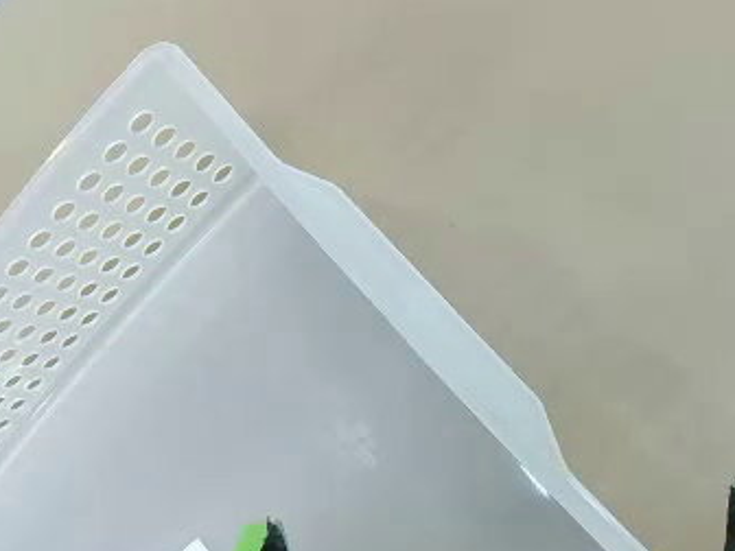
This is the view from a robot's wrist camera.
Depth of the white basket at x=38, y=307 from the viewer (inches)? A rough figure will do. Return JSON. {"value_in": 10}
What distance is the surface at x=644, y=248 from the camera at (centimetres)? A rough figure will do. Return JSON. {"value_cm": 23}
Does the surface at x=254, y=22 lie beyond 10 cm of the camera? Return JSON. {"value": true}
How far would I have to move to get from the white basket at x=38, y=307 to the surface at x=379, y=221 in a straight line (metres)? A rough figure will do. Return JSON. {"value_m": 0.12}
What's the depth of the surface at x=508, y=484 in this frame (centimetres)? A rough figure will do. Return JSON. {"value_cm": 24}
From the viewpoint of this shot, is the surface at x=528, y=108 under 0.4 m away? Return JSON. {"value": true}
